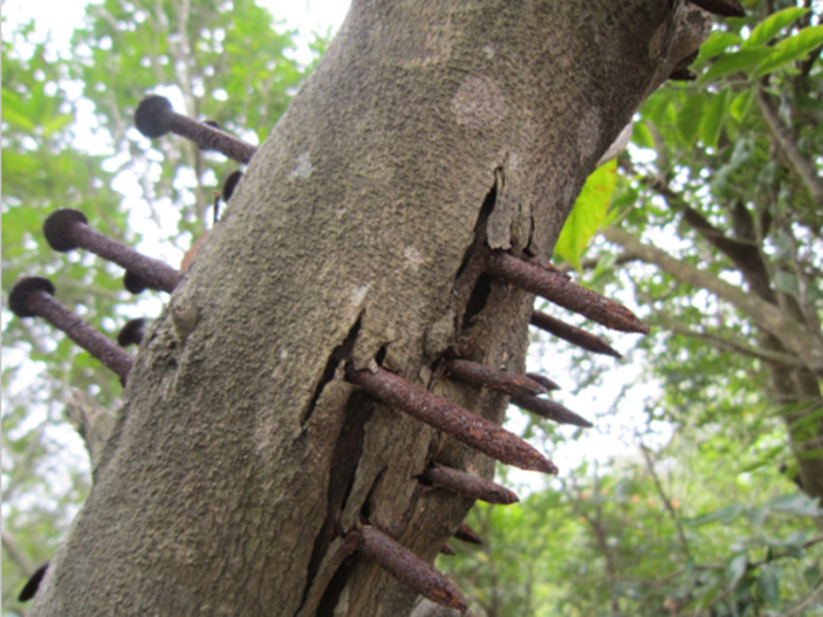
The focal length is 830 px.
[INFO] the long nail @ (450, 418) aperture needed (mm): 6
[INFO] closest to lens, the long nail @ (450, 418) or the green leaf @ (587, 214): long nail
